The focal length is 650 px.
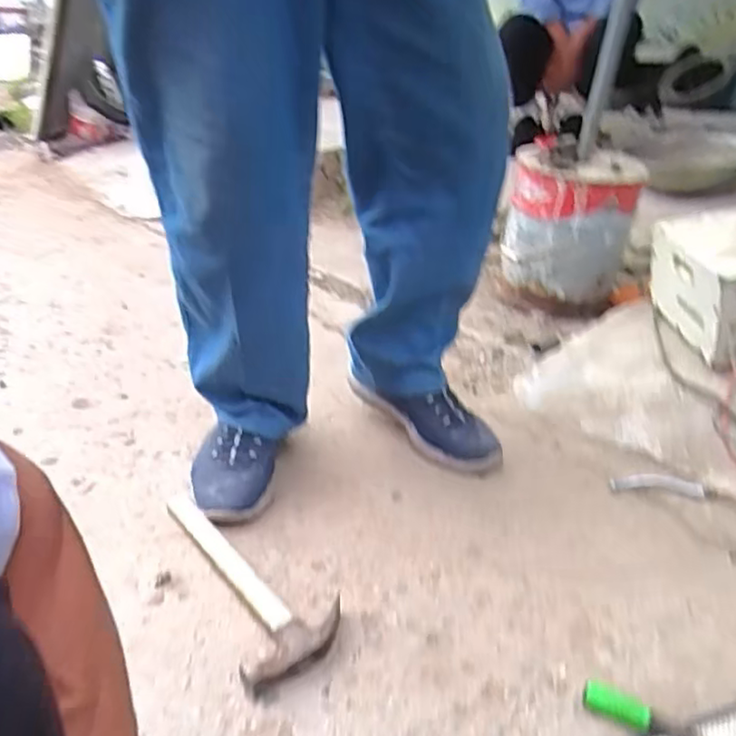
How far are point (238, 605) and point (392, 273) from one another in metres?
0.457

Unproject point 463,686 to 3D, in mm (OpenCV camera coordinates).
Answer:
(91, 303, 623)

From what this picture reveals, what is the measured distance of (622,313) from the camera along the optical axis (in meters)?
1.317

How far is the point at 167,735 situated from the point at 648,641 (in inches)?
18.76

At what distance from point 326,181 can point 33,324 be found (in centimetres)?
163.2

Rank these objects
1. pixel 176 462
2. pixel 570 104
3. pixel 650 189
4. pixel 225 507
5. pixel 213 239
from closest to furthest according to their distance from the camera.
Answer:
1. pixel 213 239
2. pixel 225 507
3. pixel 176 462
4. pixel 650 189
5. pixel 570 104

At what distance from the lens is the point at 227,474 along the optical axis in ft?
2.869

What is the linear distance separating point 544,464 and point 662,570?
10.46 inches

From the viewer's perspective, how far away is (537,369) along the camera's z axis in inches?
49.09

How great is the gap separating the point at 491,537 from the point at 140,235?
2.017 meters

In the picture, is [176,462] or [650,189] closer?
[176,462]

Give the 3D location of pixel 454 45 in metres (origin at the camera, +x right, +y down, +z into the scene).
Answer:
(0.101, -0.376, 0.765)

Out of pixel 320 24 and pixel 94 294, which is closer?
pixel 320 24

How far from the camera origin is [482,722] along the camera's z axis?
1.935 ft

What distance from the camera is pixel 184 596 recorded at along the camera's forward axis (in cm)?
73.3

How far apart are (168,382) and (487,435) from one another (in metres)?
0.631

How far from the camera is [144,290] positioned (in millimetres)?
1758

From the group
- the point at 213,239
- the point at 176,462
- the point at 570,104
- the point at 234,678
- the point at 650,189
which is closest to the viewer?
the point at 234,678

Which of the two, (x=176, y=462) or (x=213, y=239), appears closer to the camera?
(x=213, y=239)

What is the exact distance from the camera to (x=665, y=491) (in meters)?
0.902

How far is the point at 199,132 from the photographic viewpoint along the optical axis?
25.90 inches

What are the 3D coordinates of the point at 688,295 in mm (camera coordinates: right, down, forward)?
(569, -128, 1164)

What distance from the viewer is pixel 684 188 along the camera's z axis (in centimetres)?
175.6
